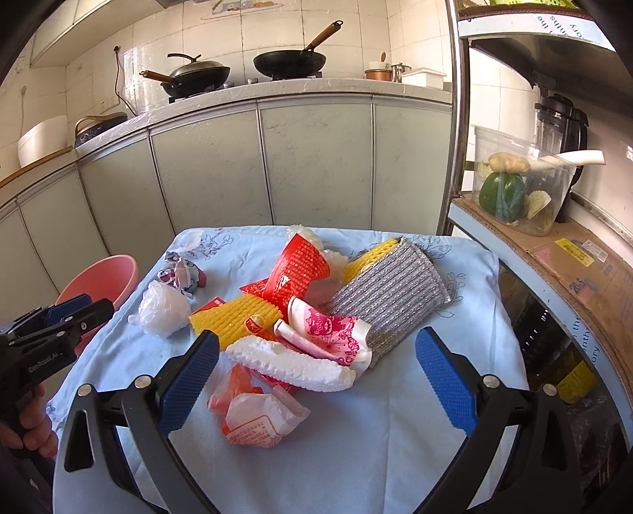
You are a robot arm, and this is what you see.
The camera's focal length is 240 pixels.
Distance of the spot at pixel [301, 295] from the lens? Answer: 230 mm
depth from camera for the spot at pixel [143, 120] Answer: 559 mm
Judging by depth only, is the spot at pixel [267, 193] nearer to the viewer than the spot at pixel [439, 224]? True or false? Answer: False
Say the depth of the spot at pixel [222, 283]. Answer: 312 mm
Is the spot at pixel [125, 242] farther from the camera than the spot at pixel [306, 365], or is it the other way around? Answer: The spot at pixel [125, 242]
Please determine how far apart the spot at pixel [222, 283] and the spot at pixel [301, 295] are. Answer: 140 mm
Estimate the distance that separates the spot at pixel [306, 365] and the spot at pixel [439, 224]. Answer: 462 mm
